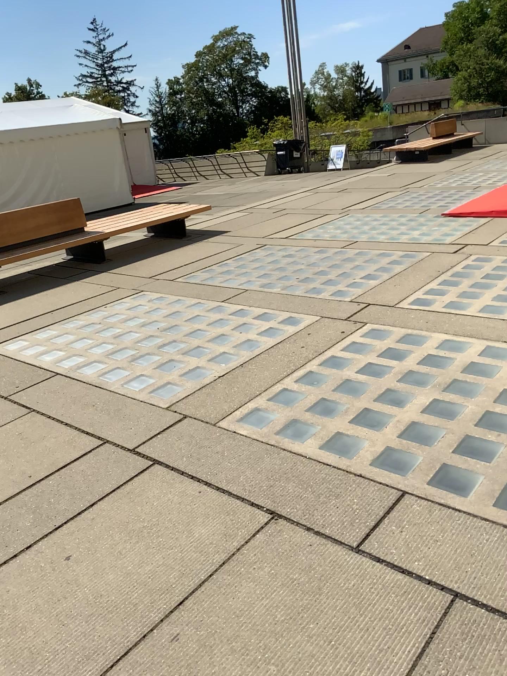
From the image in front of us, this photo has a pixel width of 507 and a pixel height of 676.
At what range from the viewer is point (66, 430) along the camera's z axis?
3.16 metres

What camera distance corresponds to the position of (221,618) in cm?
183

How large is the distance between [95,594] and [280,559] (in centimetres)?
67

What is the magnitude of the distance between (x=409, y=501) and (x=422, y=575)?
0.38m

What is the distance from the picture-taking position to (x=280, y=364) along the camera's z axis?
3744 mm

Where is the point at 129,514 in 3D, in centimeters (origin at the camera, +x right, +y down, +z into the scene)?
(-52, 78, 239)

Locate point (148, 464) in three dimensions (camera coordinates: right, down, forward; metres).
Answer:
(-0.51, 0.66, 2.75)

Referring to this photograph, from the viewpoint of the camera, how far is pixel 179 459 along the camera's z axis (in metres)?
2.76

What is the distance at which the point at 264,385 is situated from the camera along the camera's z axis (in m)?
3.43

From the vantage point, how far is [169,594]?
1951 millimetres

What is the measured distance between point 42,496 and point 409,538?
5.35 feet

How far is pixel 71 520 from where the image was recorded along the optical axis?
7.86 feet

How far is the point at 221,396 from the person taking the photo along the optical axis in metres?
3.35

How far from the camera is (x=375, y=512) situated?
87.0 inches

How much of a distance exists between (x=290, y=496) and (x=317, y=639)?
70cm

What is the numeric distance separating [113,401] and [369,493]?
1755mm

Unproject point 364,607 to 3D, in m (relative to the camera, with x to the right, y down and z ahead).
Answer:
(0.36, 0.89, 1.80)
